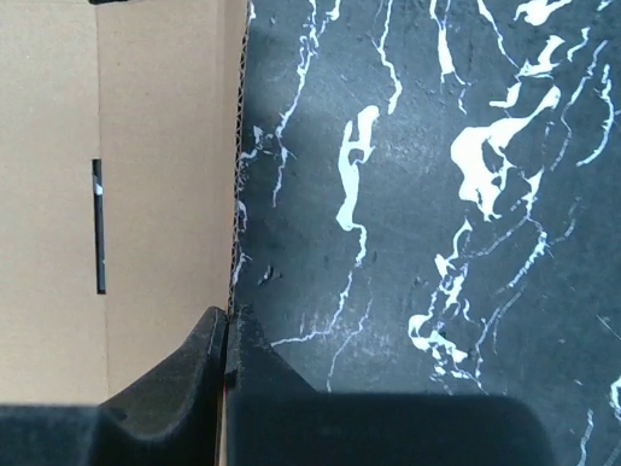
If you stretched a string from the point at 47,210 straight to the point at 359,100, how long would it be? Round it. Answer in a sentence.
From the point at 47,210 to the point at 359,100 it is 6 in.
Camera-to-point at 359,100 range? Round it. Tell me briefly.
The camera depth at the point at 359,100 is 9 in.
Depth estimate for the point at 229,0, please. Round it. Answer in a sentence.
Looking through the camera, the point at 229,0 is about 8 in away.
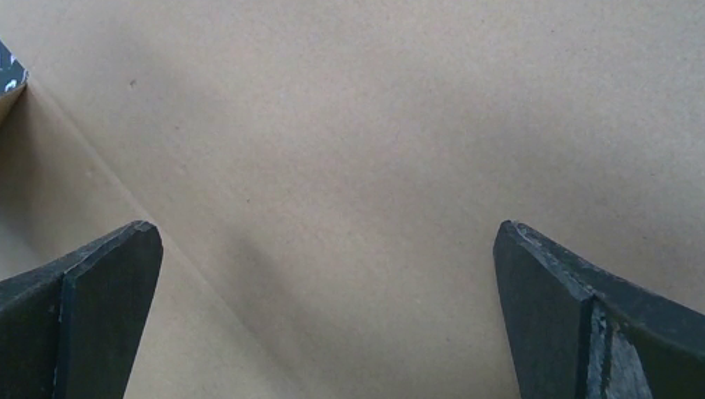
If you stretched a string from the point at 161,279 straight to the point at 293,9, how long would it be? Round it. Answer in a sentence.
From the point at 161,279 to the point at 293,9 it is 4 in.
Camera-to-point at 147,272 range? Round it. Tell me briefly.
The camera depth at the point at 147,272 is 6 in.
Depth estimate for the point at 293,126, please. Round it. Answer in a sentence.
Looking through the camera, the point at 293,126 is about 7 in away.
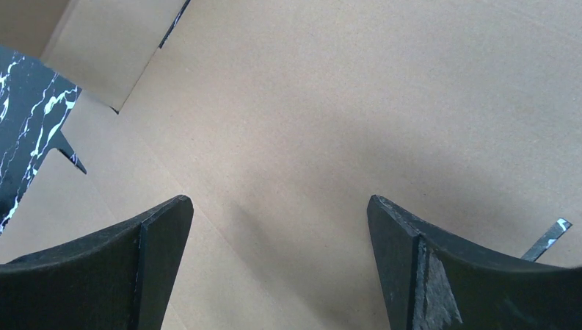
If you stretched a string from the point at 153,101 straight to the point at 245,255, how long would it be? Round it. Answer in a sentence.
From the point at 153,101 to the point at 245,255 it is 5 in.
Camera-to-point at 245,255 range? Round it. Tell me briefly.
The camera depth at the point at 245,255 is 7 in.
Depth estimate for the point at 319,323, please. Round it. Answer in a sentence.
Looking through the camera, the point at 319,323 is about 6 in away.
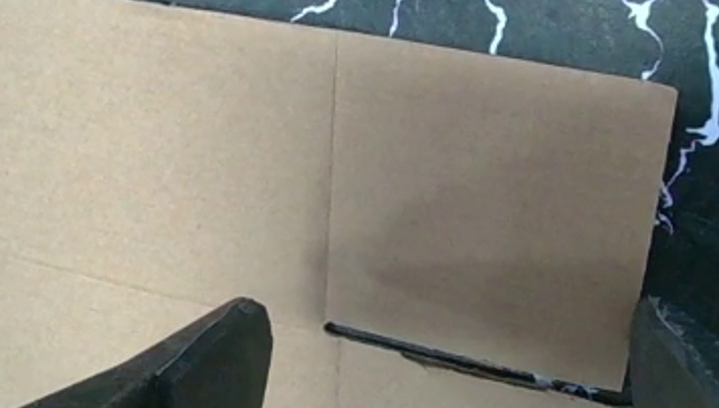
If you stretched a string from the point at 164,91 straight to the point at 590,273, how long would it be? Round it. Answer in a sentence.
From the point at 164,91 to the point at 590,273 it is 3 in.
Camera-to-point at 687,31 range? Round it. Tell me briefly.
The camera depth at the point at 687,31 is 5 in.
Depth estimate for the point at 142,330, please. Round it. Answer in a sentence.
Looking through the camera, the point at 142,330 is about 8 in away.
